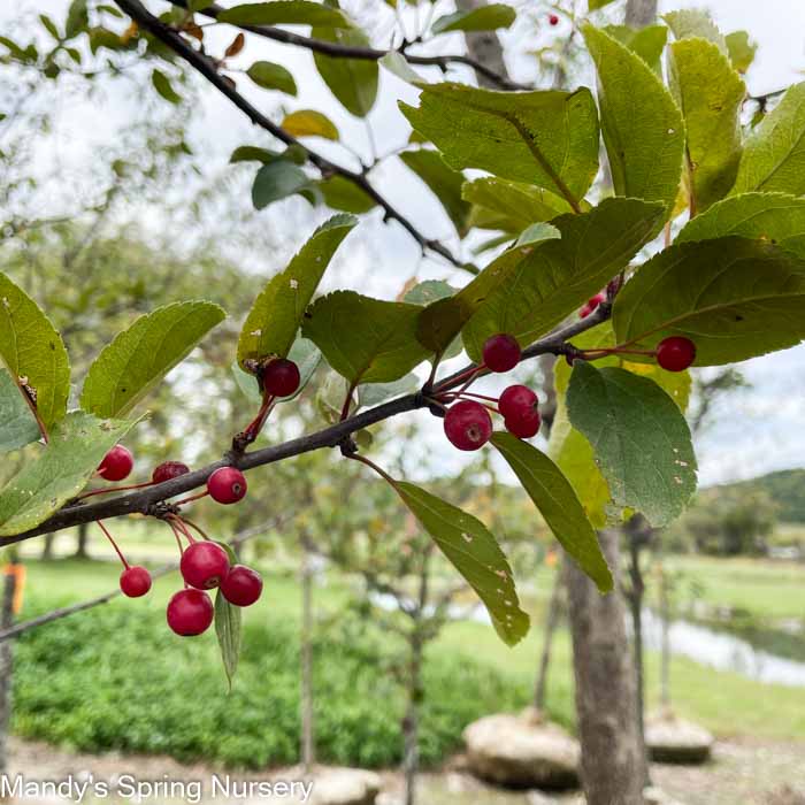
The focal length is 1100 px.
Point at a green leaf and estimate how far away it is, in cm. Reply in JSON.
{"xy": [513, 133], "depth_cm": 27.3}
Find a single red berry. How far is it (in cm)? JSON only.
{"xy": [468, 424], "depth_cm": 27.8}
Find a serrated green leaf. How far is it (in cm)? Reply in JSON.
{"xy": [562, 271], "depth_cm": 26.3}
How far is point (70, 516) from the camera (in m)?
0.266
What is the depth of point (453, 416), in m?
0.281
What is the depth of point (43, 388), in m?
0.278
